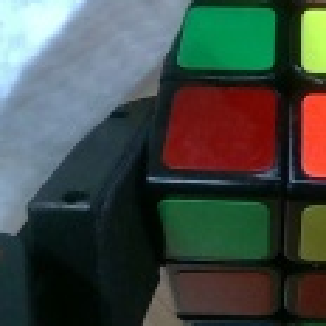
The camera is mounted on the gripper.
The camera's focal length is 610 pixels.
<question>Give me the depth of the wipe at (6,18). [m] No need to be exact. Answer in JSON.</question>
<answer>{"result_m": 0.09}</answer>
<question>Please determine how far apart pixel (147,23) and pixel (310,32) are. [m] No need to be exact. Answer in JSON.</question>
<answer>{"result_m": 0.02}</answer>
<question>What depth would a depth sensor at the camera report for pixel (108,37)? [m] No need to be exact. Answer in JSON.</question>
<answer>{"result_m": 0.09}</answer>
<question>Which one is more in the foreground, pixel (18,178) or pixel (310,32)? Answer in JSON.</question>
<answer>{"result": "pixel (310,32)"}</answer>
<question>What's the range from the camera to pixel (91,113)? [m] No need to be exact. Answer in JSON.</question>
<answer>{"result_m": 0.09}</answer>
